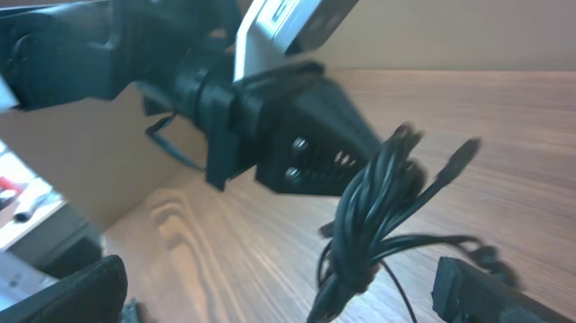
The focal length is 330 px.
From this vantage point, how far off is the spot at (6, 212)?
173.1 centimetres.
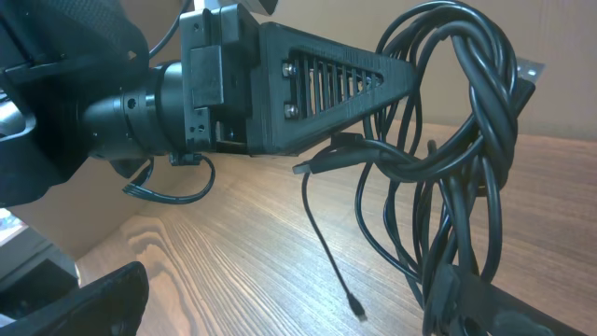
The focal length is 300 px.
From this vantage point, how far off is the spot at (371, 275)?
46.2 centimetres.
